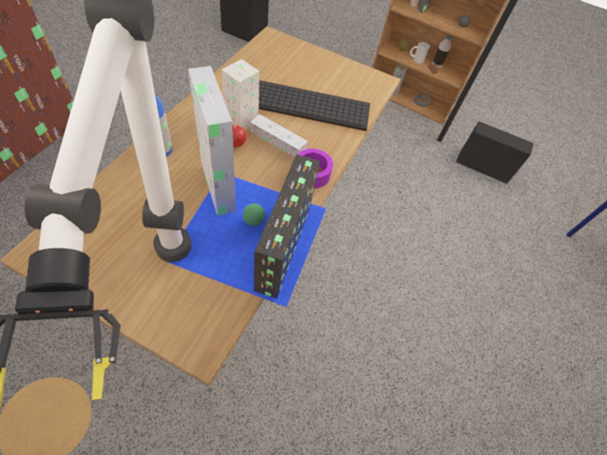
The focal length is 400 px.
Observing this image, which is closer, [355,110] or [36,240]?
[36,240]

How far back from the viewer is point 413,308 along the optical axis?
1885 millimetres

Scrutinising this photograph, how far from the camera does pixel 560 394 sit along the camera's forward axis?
173.3 cm

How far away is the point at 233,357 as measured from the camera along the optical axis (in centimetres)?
166.8

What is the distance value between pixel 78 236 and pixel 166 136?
60.3 centimetres

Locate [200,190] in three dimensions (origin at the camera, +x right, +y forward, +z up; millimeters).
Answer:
(-273, 1064, 98)

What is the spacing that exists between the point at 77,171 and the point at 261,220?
0.50 m

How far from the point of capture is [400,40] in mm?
2606

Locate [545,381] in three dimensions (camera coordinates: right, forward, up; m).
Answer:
(1.065, 1.758, -0.678)

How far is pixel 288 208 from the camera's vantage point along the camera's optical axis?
0.83 metres

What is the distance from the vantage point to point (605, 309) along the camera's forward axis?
2.00 metres

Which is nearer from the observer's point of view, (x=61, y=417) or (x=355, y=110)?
(x=61, y=417)

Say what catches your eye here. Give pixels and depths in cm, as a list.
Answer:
- box (284, 227): 80.7 cm
- keyboard (313, 105): 128.4 cm
- ball (253, 214): 97.5 cm

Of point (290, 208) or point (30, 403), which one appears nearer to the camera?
point (30, 403)

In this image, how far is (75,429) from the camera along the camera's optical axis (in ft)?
1.48

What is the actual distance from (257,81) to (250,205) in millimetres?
369

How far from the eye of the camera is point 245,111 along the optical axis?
1.15 m

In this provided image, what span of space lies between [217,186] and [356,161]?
1564 mm
